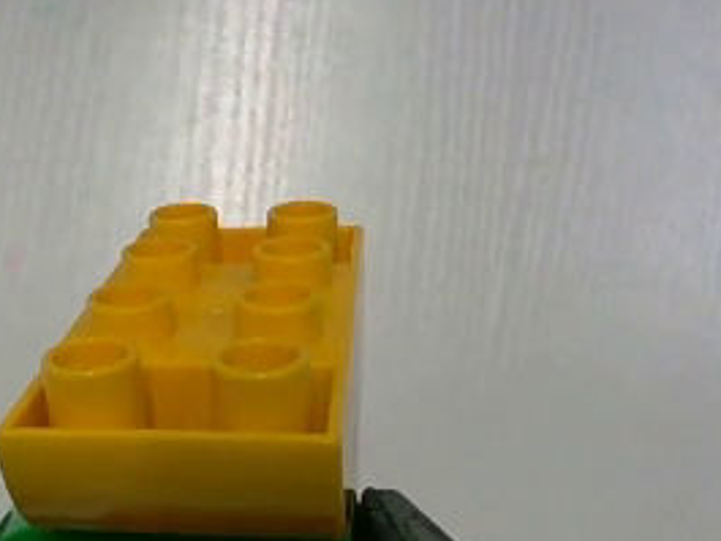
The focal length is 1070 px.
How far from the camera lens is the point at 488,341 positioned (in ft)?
0.98

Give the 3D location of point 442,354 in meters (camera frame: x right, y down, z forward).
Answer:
(0.022, 0.024, 0.298)

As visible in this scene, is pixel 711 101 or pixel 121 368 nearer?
pixel 121 368

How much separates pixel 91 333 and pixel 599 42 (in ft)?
0.77

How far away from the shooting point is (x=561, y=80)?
31.2 centimetres

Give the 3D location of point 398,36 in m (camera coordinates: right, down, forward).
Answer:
(0.010, -0.064, 0.309)

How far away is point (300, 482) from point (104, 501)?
0.064 ft

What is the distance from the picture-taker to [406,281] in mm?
300

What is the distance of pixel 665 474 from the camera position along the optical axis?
0.30m

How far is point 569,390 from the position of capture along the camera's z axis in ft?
0.98

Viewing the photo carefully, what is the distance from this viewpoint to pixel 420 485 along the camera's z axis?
292 mm

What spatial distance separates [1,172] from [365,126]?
10.3cm

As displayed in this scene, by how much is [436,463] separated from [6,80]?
161 millimetres

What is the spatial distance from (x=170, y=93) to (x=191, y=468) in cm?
21.7

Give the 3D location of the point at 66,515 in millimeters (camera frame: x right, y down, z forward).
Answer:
(-29, 24, 101)

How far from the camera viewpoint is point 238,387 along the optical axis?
9.7 centimetres

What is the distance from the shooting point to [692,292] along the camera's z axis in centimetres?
30.7

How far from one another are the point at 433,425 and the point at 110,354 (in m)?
0.20

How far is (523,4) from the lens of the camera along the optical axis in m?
0.31

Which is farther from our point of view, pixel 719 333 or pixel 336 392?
pixel 719 333
